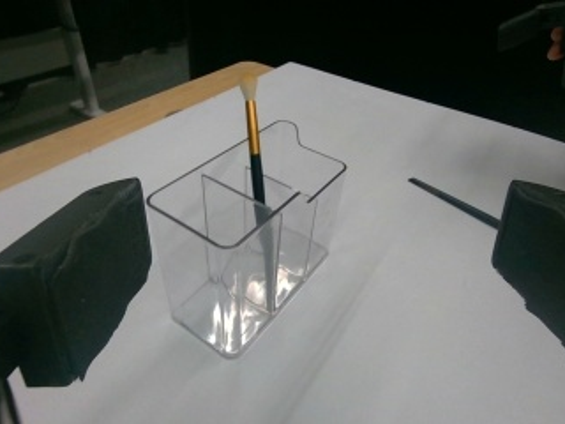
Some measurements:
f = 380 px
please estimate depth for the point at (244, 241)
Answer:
18.7 cm
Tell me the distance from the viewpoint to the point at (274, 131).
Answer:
28.1 cm
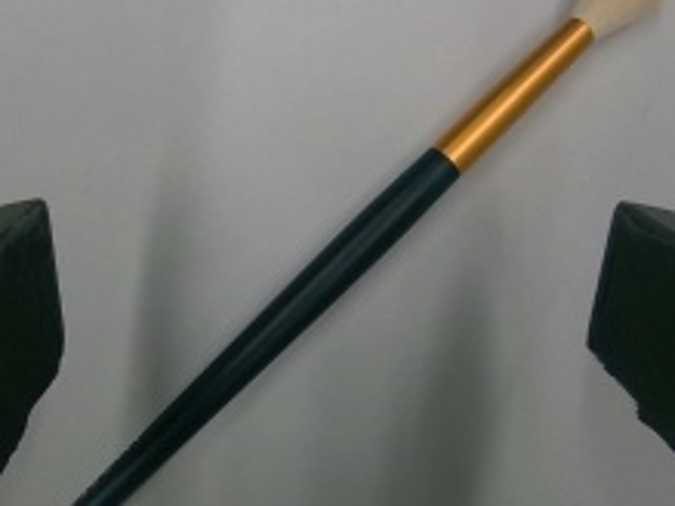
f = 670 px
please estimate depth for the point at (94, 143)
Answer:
12.0 cm
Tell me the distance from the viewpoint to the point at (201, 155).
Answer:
12.2 cm
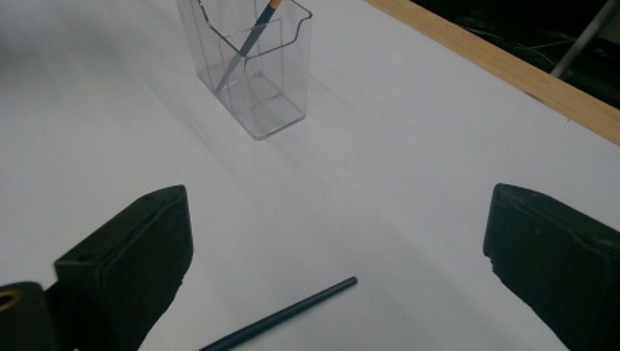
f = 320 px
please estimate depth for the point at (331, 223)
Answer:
24.9 cm
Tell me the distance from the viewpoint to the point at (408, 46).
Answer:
40.6 cm
